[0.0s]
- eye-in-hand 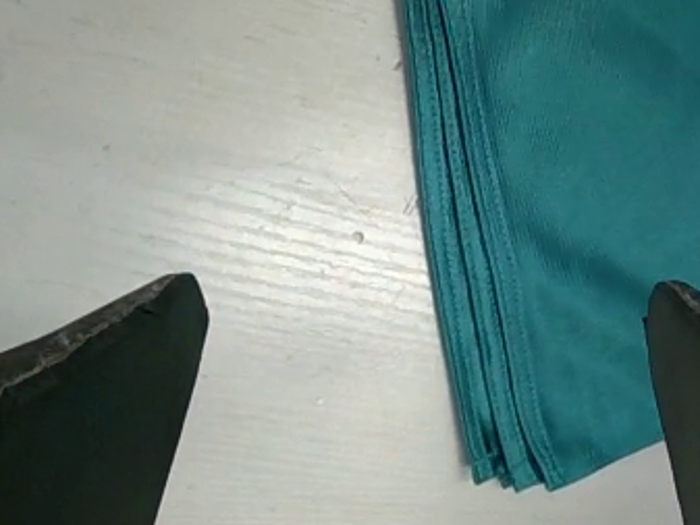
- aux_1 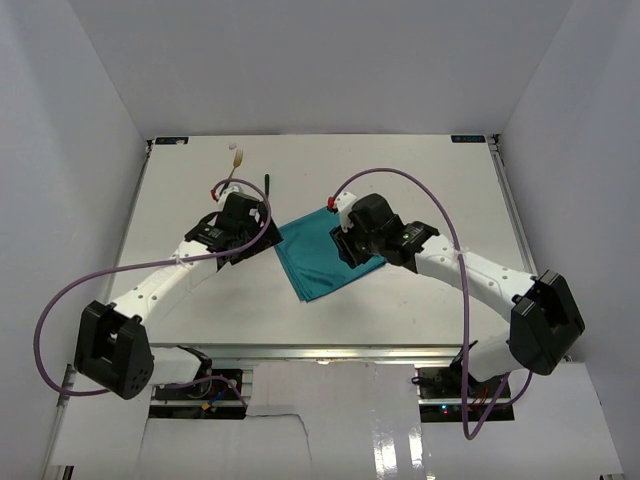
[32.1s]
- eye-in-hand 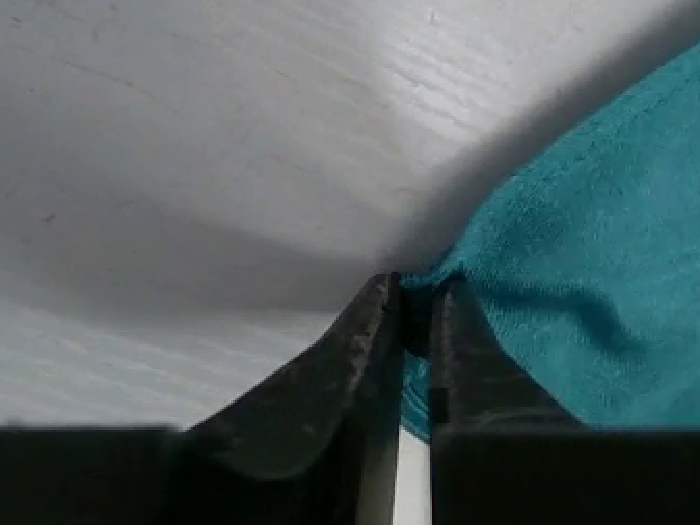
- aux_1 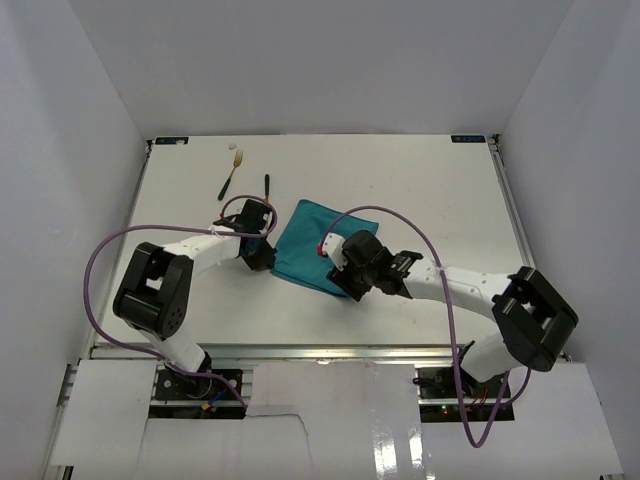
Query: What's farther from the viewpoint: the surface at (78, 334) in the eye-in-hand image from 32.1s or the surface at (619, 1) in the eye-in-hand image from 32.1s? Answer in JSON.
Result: {"estimate": "surface at (78, 334) in the eye-in-hand image from 32.1s"}
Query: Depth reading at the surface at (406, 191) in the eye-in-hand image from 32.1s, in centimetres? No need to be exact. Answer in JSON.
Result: {"estimate_cm": 14}
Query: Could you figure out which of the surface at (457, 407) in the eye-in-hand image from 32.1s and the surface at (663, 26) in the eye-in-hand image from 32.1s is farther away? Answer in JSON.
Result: {"estimate": "surface at (663, 26) in the eye-in-hand image from 32.1s"}
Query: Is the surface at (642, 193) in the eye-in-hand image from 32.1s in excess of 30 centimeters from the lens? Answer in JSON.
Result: {"estimate": false}
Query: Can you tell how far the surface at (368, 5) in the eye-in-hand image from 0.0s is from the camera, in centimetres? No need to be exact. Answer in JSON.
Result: {"estimate_cm": 24}
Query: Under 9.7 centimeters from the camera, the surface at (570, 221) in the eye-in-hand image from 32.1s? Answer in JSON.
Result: {"estimate": false}
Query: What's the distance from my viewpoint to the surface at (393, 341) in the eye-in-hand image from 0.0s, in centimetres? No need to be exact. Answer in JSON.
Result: {"estimate_cm": 28}
